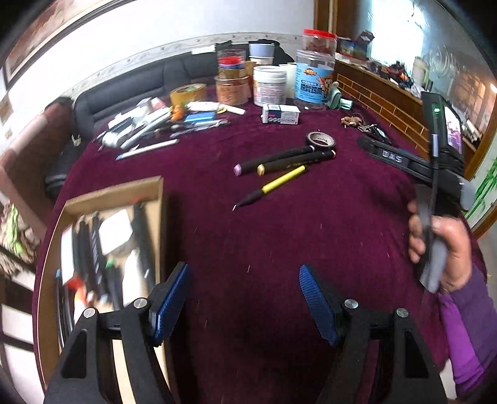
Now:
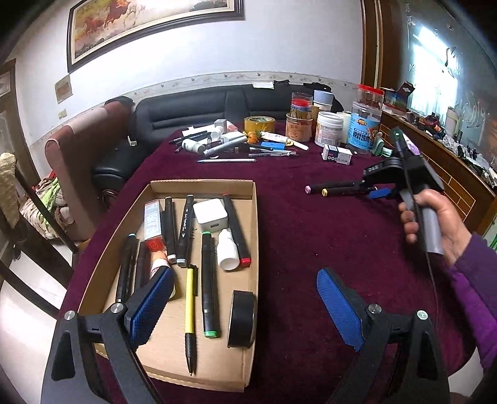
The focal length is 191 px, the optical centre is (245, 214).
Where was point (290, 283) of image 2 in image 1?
[213, 315]
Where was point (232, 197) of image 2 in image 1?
[144, 200]
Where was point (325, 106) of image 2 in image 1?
[265, 60]
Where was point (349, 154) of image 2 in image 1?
[296, 112]
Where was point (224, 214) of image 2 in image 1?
[130, 233]
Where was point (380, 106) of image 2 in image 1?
[332, 52]
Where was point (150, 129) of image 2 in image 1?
[91, 123]
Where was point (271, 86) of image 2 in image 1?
[212, 50]
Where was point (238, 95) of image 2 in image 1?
[176, 66]
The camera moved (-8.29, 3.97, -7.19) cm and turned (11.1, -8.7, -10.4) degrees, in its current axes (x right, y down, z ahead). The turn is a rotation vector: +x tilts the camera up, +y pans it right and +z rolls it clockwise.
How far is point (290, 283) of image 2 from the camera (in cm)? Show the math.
Same point in image 1: (213, 315)
Lens distortion: too large to triangulate
Depth by eye ≈ 22.2 cm
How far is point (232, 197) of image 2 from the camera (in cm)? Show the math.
Same point in image 1: (144, 200)
Lens distortion: too large to triangulate
Depth by eye ≈ 34.2 cm
